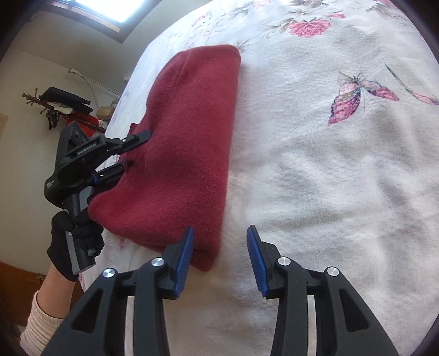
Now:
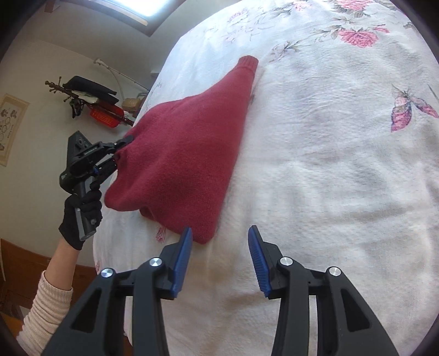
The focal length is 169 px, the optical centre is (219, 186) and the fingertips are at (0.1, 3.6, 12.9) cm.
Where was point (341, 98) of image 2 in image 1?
[275, 96]
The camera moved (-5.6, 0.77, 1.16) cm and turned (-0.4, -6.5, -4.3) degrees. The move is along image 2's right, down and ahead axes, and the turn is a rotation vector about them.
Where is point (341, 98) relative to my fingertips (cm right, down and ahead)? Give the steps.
Match in image 1: (275, 96)
Lens distortion: too large to triangulate
Depth ≈ 13.7 cm
Right of the camera ≈ 14.1 cm
Down from the camera ≈ -10.2 cm
Offset = (right, down, depth) - fingertips = (14.1, -10.2, 13.7) - (0.1, 3.6, 12.9) = (14.0, -13.8, 0.8) cm
Between the fingers? no
